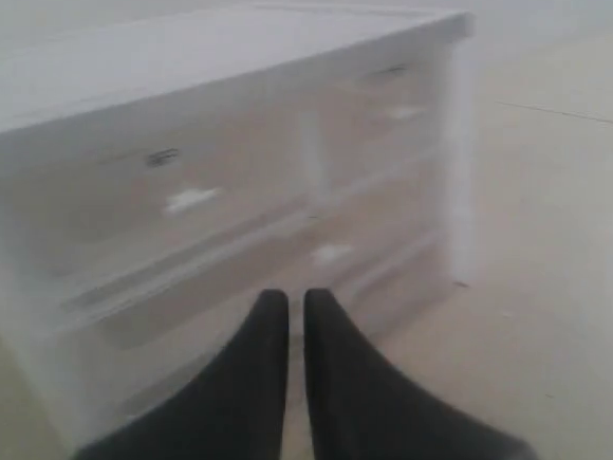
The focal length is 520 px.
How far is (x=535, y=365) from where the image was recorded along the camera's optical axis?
14.98 inches

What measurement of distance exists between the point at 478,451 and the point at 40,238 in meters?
0.219

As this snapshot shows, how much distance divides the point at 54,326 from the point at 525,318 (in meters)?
0.342

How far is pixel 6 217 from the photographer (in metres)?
0.212

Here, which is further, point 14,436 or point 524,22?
point 524,22

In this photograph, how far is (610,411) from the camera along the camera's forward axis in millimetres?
343

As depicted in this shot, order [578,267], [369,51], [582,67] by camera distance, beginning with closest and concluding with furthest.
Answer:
[369,51], [578,267], [582,67]

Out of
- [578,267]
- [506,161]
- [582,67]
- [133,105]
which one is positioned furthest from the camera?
[582,67]

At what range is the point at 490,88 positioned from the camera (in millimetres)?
941

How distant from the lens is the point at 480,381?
0.372 metres

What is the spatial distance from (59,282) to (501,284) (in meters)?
0.358

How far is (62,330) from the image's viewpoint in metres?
0.240

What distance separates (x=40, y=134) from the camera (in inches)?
8.36

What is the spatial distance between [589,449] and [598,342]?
9.9 centimetres

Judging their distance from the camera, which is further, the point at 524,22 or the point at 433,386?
the point at 524,22

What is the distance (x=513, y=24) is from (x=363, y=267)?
2.924 ft

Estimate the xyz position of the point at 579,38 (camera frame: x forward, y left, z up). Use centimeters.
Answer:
(119.0, -62.3, 43.7)

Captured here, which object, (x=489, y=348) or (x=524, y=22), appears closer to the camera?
(x=489, y=348)

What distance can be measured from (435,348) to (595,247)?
0.208 m

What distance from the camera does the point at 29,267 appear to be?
225mm

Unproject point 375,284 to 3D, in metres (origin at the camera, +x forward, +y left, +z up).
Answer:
(0.469, -0.062, -0.049)

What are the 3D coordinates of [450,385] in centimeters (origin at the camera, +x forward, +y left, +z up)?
(37.0, -10.0, -10.7)

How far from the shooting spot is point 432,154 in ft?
1.436
